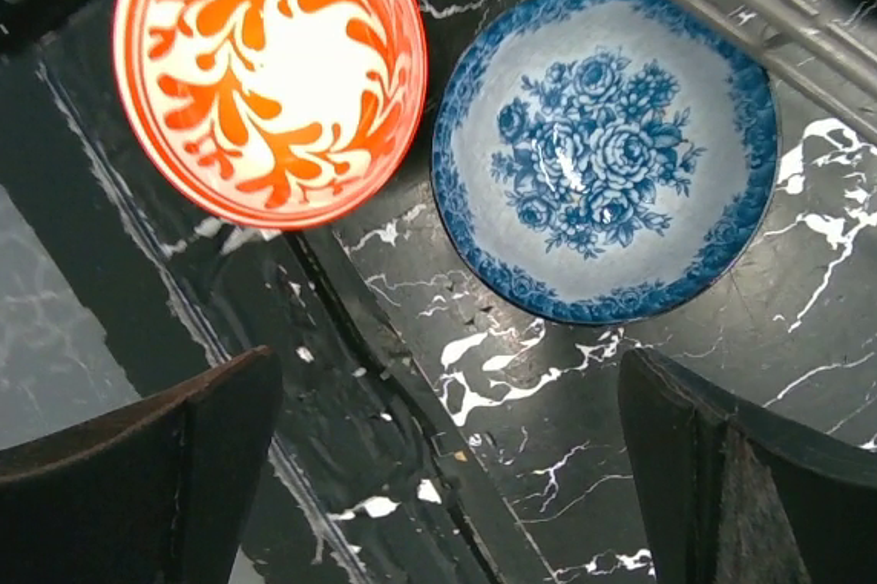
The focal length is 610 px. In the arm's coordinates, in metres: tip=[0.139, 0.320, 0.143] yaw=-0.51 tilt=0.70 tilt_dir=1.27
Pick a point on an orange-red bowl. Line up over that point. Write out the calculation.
Orange-red bowl: pixel (269, 60)
Where the gripper would land: (487, 296)
Error right in the picture ≈ -0.098 m
Error up in the picture ≈ 0.089 m
Picture right, in the arm's axes = (cos(yaw), sin(yaw)) = (cos(-0.51), sin(-0.51)) = (0.873, -0.488)
Picture up, in the arm's axes = (-sin(yaw), cos(yaw)) = (0.488, 0.873)
Move = error right * picture right + error up * picture up = -0.098 * (0.873, -0.488) + 0.089 * (0.488, 0.873) = (-0.042, 0.126) m
Target = tip + move = (0.139, 0.320) + (-0.042, 0.126) = (0.097, 0.446) m
Distance to move = sqrt((-0.042)^2 + 0.126^2) = 0.133 m
Lined up already (within 0.02 m)? 0.133 >= 0.02, so no
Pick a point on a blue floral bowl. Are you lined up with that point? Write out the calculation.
Blue floral bowl: pixel (603, 146)
Where the gripper would land: (487, 296)
Error right in the picture ≈ 0.041 m
Error up in the picture ≈ 0.055 m
Picture right, in the arm's axes = (cos(yaw), sin(yaw)) = (cos(-0.51), sin(-0.51)) = (0.873, -0.488)
Picture up, in the arm's axes = (-sin(yaw), cos(yaw)) = (0.488, 0.873)
Move = error right * picture right + error up * picture up = 0.041 * (0.873, -0.488) + 0.055 * (0.488, 0.873) = (0.063, 0.028) m
Target = tip + move = (0.139, 0.320) + (0.063, 0.028) = (0.202, 0.348) m
Distance to move = sqrt(0.063^2 + 0.028^2) = 0.069 m
Lined up (within 0.02 m)? 0.069 >= 0.02, so no
